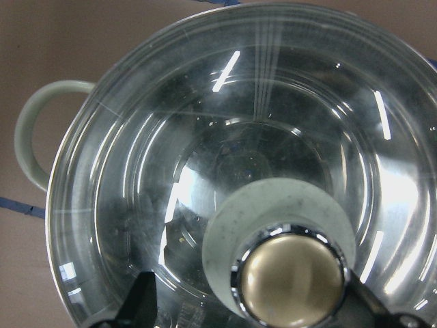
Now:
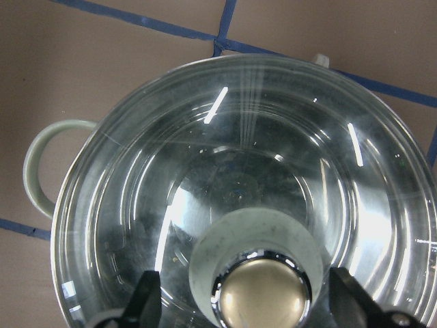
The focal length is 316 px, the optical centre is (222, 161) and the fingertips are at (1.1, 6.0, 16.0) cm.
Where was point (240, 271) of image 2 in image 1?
[264, 249]
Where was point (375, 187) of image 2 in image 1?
[402, 162]
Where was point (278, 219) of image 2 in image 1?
[306, 191]
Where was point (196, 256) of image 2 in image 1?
[211, 233]
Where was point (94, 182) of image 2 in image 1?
[94, 152]
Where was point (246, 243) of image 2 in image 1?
[269, 218]
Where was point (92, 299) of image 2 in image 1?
[93, 281]
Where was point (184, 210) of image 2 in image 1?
[192, 187]
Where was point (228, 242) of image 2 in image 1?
[248, 217]
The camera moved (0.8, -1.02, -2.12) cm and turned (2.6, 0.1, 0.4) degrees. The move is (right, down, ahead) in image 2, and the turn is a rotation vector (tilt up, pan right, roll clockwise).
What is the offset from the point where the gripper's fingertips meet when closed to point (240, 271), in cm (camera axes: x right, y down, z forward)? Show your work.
In image 1: (264, 249)
Lens distortion: small
Corrected for the turn = (264, 249) rotated by (-2.6, -0.1, -0.4) degrees = (265, 264)
Disparity in x = 265 - 240 = 25 px
Pixels from centre = 265 - 222 = 43 px
Depth = (focal length * move right - pixels from centre * move ahead) / disparity = (316 * 0.8 - 43 * (-2.12)) / 25 = (252.8 - (-91.16)) / 25 = 343.96 / 25 = 13.8 cm
Right of the camera = (x - centre x) * depth / focal length = (240 - 222) * 13.8 / 316 = 0.8 cm
Down from the camera = (y - centre y) * depth / focal length = (271 - 161) * 13.8 / 316 = 4.8 cm
From the fingertips = (right, down, depth) - fingertips = (0.8, 4.8, 13.8) - (1.1, 6.0, 16.0) = (-0.3, -1.2, -2.2) cm
Between the fingers? maybe
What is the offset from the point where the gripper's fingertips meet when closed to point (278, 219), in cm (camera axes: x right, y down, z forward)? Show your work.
In image 1: (306, 191)
Lens distortion: small
Corrected for the turn = (306, 191) rotated by (-2.6, -0.1, -0.4) degrees = (306, 205)
Disparity in x = 306 - 278 = 28 px
Pixels from centre = 306 - 222 = 84 px
Depth = (focal length * move right - pixels from centre * move ahead) / disparity = (316 * 0.8 - 84 * (-2.12)) / 28 = (252.8 - (-178.08)) / 28 = 430.88 / 28 = 15.4 cm
Right of the camera = (x - centre x) * depth / focal length = (278 - 222) * 15.4 / 316 = 2.7 cm
Down from the camera = (y - centre y) * depth / focal length = (219 - 161) * 15.4 / 316 = 2.8 cm
From the fingertips = (right, down, depth) - fingertips = (2.7, 2.8, 15.4) - (1.1, 6.0, 16.0) = (1.6, -3.2, -0.6) cm
Between the fingers? no
